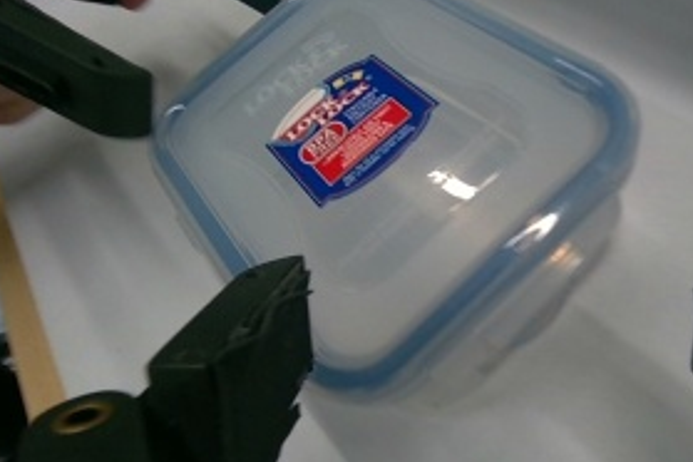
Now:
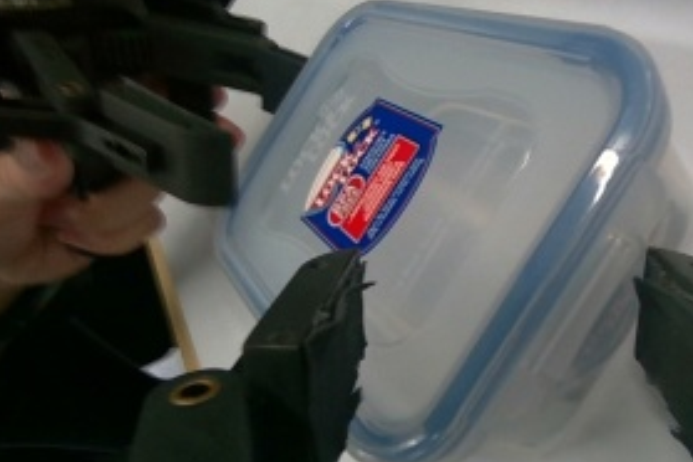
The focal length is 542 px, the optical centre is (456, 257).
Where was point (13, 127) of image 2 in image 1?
out of view
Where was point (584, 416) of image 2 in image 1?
[489, 390]
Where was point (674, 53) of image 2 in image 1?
hidden
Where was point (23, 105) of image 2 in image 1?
out of view
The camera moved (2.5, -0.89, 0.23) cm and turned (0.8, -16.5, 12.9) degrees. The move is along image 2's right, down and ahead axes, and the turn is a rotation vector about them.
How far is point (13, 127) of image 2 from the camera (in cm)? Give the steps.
In image 1: out of view, so can't triangulate
Depth by eye ≈ 14.8 cm
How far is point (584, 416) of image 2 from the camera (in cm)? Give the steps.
In image 1: (489, 390)
Lens distortion: small
With the camera's turn undone = (489, 390) rotated by (-0.8, 16.5, -12.9) degrees = (685, 378)
Parallax in x = 685 − 584 = 101 px
Pixels from centre = 685 − 456 = 229 px
Depth = (focal length × move right − pixels from centre × move ahead) / parallax = (542 × 2.5 − 229 × 0.23) / 101 = (1355 − 52.67) / 101 = 1302.33 / 101 = 12.9 cm
